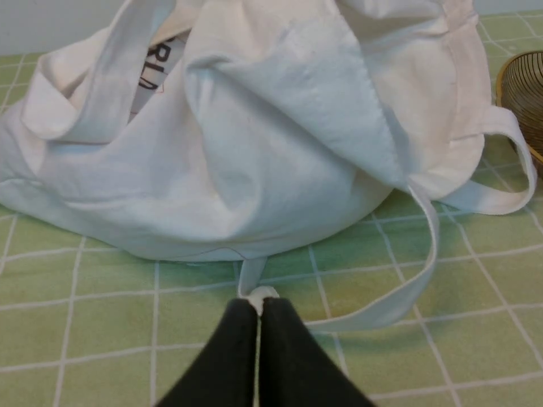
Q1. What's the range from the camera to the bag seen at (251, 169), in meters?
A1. 0.23

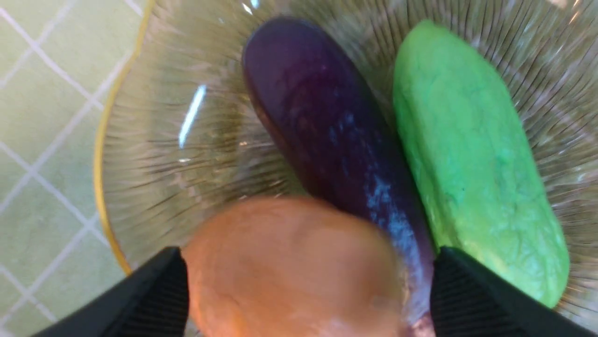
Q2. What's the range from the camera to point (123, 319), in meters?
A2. 0.08

